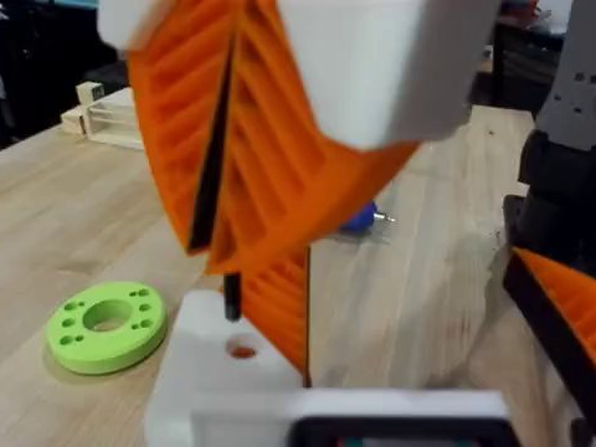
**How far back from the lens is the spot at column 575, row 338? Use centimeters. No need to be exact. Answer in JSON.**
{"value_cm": 15}

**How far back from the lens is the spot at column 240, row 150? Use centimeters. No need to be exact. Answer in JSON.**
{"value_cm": 12}

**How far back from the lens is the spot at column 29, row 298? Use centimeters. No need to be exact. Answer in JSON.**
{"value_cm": 40}

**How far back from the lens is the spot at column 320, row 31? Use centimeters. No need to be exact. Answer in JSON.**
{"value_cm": 8}

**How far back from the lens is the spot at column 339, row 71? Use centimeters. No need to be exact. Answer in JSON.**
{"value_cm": 8}

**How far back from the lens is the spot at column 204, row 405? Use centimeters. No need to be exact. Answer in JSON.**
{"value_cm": 10}

